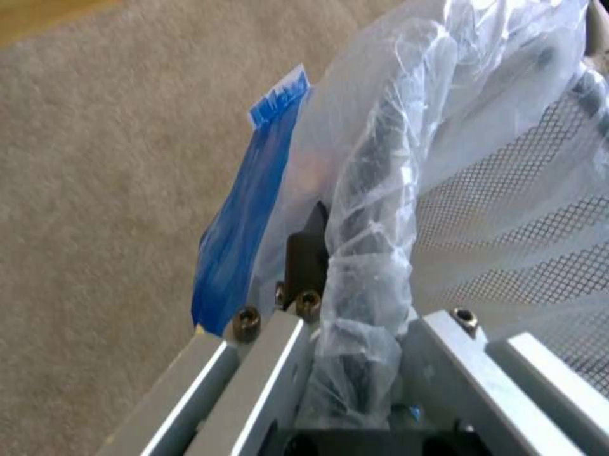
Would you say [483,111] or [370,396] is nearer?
[370,396]

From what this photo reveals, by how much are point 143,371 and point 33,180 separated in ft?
0.73

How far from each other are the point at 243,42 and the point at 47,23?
301mm

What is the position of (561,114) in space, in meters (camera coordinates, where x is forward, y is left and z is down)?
(0.170, -0.142, -0.047)

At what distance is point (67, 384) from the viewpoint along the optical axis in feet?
1.11

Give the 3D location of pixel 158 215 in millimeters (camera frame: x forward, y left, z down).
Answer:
(439, 204, -13)

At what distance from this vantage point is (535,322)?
0.21 m

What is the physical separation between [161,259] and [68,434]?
6.84 inches

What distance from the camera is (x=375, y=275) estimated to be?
0.09m

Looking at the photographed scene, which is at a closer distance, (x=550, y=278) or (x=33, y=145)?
(x=550, y=278)

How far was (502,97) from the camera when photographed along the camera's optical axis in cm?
15.0

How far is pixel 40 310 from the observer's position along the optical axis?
1.139ft

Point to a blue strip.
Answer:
(247, 216)

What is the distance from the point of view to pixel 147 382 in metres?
0.38

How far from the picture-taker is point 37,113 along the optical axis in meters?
0.40

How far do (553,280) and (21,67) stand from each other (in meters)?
0.61

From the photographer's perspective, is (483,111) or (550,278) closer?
(483,111)

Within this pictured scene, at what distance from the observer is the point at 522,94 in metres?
0.15
